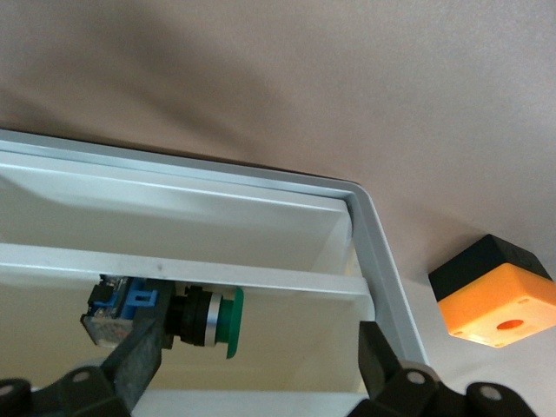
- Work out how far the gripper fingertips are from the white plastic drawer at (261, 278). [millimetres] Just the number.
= 34
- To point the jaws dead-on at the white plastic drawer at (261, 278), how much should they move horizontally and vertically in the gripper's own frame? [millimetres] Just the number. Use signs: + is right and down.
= [-1, -24]
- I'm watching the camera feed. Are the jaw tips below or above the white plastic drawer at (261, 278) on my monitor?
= below
